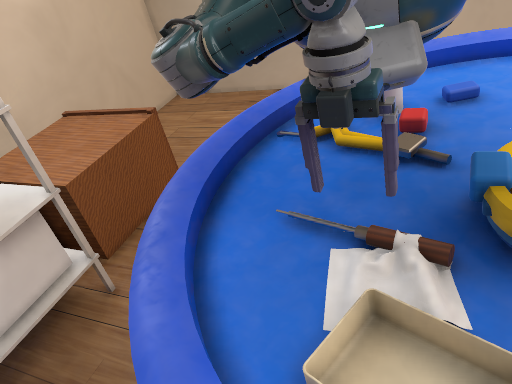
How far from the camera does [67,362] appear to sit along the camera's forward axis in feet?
4.92

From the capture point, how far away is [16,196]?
1.50m

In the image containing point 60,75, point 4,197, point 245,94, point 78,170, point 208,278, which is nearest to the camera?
point 208,278

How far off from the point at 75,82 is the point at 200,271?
2.42m

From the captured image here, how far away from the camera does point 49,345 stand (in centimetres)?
158.5

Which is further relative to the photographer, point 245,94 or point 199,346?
point 245,94

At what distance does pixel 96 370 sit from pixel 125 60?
2270 millimetres

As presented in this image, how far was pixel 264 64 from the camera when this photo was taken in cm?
309.5

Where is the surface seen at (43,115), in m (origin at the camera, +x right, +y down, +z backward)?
(-1.254, -0.451, -2.479)

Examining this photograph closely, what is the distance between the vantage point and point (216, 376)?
1.461 feet

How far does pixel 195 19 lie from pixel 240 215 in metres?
0.33

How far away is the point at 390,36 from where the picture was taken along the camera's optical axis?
54.4 cm

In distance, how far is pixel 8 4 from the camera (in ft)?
7.41

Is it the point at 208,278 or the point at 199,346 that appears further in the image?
the point at 208,278

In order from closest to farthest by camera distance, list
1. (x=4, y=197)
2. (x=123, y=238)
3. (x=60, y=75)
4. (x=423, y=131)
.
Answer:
(x=423, y=131) < (x=4, y=197) < (x=123, y=238) < (x=60, y=75)

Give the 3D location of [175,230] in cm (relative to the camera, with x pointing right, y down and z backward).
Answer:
(-12.8, 6.1, -67.1)

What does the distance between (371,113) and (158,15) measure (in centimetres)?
315.9

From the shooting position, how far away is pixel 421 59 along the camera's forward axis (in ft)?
1.77

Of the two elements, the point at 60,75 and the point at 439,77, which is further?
the point at 60,75

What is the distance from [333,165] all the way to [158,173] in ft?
5.12

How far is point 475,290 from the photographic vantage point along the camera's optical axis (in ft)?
1.66

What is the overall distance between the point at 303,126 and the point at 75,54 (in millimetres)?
2599

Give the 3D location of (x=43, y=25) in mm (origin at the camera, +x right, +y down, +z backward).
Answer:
(-1238, -970, -2447)
